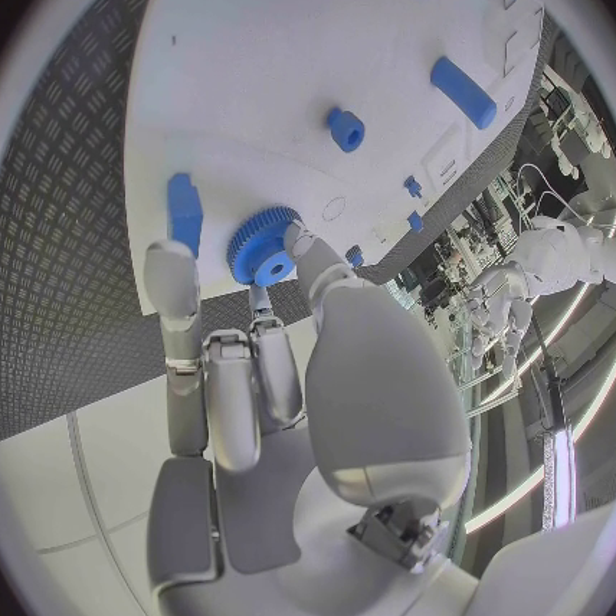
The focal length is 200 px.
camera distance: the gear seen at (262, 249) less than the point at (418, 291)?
Yes
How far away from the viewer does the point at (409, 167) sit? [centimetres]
16.1 centimetres
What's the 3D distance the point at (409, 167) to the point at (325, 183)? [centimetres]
10.5 centimetres
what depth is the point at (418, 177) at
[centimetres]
18.4 centimetres
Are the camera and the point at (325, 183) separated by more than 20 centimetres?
No
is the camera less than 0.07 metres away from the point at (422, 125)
No
